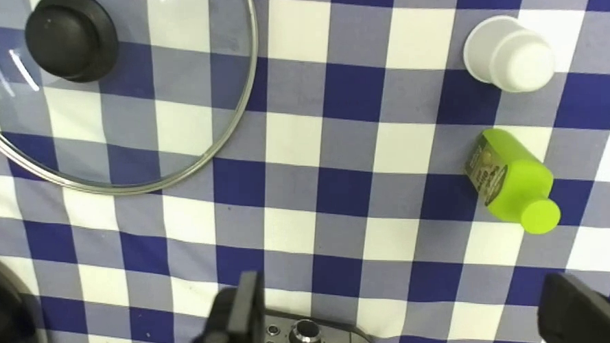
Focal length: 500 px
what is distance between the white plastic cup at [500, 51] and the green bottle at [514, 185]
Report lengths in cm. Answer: 8 cm
